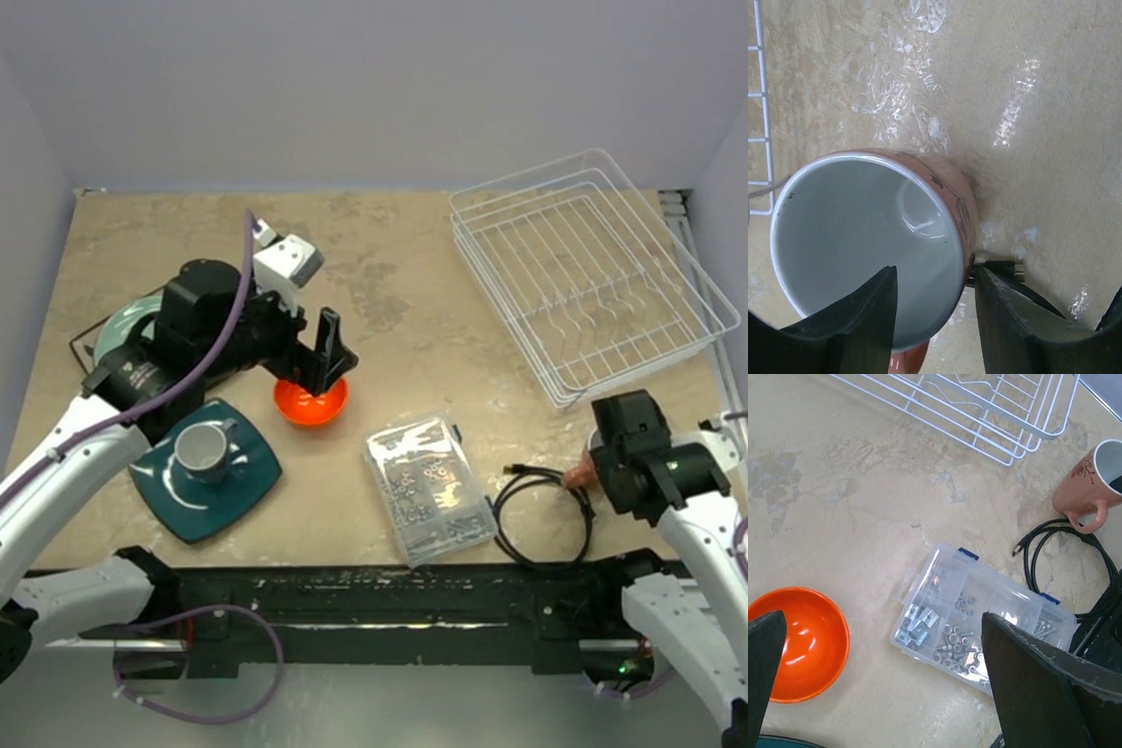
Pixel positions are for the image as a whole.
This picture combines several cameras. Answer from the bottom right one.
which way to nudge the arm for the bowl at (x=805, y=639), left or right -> Left, as far as I can tell.
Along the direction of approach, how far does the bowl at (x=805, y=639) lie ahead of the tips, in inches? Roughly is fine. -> Approximately 4 inches.
